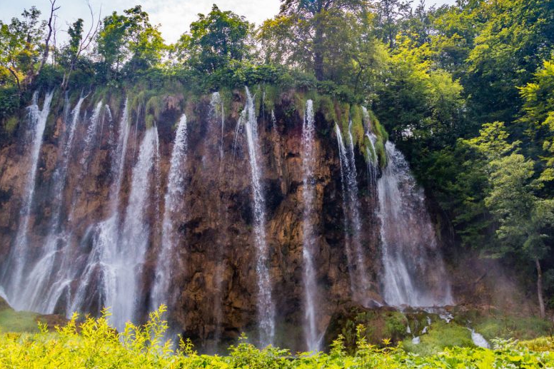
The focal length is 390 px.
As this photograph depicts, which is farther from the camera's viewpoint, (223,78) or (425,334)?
(223,78)

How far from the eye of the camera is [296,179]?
65.1ft

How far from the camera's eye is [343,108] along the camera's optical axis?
21671 millimetres

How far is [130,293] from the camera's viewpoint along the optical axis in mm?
18111

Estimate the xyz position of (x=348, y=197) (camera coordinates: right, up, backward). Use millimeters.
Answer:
(3768, -661, -20247)

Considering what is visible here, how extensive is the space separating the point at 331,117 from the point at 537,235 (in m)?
11.2

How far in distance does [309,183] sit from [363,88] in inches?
381

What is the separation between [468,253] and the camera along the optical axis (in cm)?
2101

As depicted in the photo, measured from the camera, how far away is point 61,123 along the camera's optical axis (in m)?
22.8

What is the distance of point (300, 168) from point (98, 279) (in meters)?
10.7

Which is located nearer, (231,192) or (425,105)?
(231,192)

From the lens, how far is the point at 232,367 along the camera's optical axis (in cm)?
545

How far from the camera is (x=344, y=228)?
20.0m

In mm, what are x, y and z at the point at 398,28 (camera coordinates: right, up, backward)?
(11199, 14394, -34674)

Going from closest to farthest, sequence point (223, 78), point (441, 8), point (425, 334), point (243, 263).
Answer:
point (425, 334) → point (243, 263) → point (223, 78) → point (441, 8)

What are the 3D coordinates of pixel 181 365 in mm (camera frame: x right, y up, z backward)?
(-1254, -2397, -5272)

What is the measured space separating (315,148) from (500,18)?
698 inches

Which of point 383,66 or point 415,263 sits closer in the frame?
point 415,263

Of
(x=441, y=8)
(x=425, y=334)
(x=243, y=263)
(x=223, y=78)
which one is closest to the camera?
(x=425, y=334)

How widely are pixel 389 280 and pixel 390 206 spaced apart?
4.03m

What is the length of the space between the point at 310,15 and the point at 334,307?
60.3 ft

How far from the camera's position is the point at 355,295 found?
61.4 ft

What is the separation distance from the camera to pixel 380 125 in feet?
74.5
